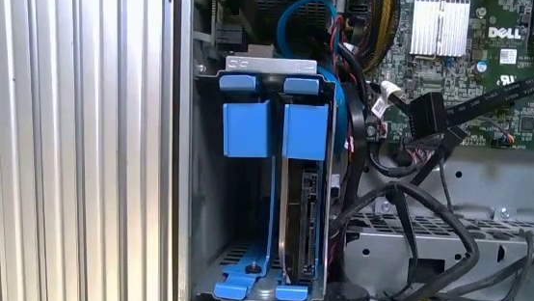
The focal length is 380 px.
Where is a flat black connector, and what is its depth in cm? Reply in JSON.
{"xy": [429, 114], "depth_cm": 12.6}
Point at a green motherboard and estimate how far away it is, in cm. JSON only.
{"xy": [501, 52], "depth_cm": 30.6}
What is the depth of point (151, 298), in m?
0.361
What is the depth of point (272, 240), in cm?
23.5
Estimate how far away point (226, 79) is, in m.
0.179
